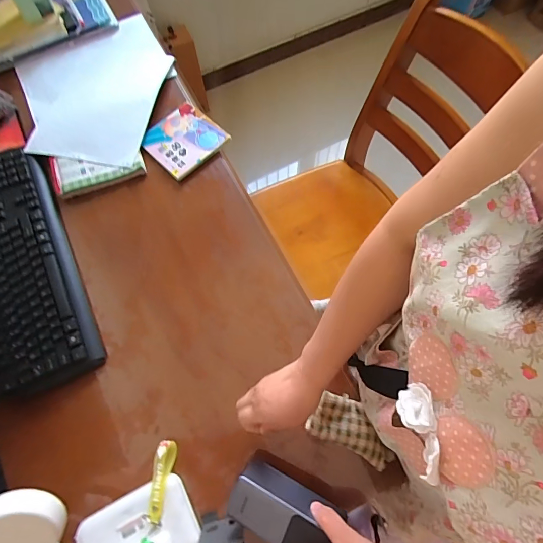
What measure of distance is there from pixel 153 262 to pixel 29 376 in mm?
245

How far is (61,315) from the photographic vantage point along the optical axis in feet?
1.85

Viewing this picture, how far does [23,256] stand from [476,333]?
2.163ft

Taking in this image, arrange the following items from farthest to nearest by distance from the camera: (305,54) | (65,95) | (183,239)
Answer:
1. (305,54)
2. (65,95)
3. (183,239)

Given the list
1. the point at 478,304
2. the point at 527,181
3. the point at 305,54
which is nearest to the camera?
the point at 527,181

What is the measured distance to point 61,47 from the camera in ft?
2.71

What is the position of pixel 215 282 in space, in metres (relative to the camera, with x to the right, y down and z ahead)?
(-0.094, 0.018, 0.601)

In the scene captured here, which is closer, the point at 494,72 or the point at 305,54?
the point at 494,72

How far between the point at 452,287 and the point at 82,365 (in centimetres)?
52.8

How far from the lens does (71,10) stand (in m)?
0.87

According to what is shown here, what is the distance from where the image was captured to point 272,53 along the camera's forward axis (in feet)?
5.89

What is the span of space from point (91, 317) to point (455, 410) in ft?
1.75

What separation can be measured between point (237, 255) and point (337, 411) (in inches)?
11.62

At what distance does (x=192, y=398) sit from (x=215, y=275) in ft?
0.64

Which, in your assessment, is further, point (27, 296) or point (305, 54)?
point (305, 54)

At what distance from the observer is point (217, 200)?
66.6 cm

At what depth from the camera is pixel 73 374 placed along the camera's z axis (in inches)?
21.63

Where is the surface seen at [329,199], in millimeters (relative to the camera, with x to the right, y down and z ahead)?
(169, -208, 1043)

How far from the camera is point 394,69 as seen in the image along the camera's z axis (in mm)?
803

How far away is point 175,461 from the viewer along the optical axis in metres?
0.50

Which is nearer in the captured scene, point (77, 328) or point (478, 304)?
point (478, 304)

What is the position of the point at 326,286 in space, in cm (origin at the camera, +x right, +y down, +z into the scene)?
(14.8, 4.2, 97.7)

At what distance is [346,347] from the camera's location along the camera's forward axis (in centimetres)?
40.5
